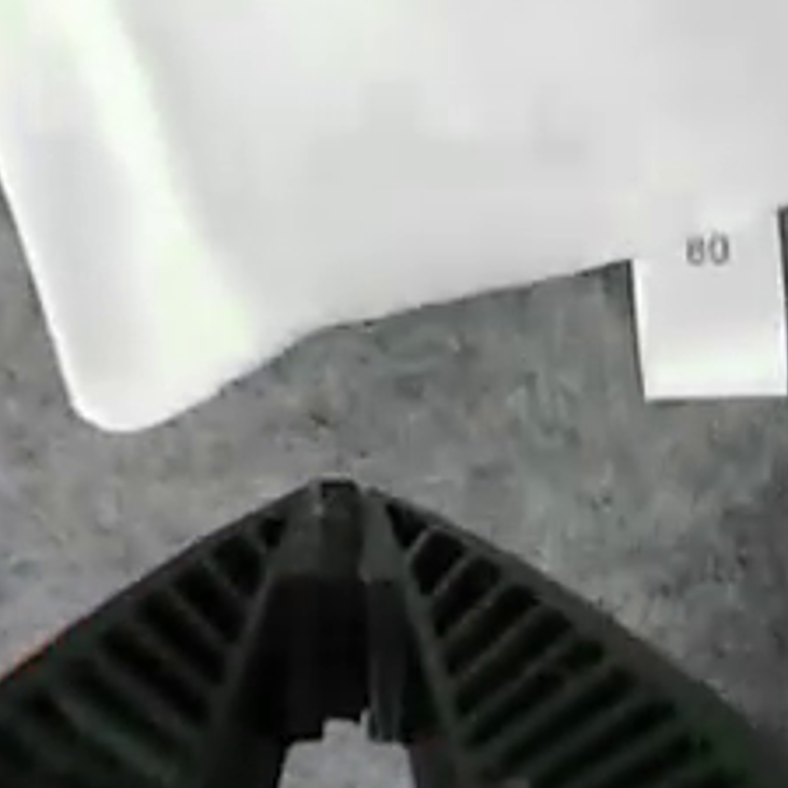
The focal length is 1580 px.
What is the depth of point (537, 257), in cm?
17.5
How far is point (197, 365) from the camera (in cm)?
18.0
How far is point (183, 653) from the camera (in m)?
0.11
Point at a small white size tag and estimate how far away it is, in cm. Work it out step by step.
Position in the image: (712, 295)
Endpoints: (705, 230), (716, 398)
Size in pixels = sqrt((716 - 705)^2 + (398 - 230)^2) = 168 px
True size: about 2.0 cm
Depth = focal length * true size / size in pixels = 1580 * 2.0 / 168 = 18.8 cm
